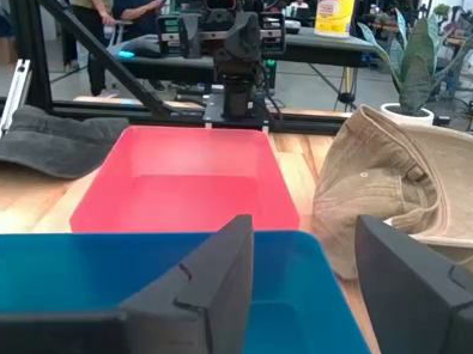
Input: Which side of the tan hat do I put my fingers on to slide it closer to the gripper, left or right, in the camera view?
Output: right
Input: To push the tan hat toward the gripper, which side of it should your hand go on, right or left, as seen from the camera?
Output: right
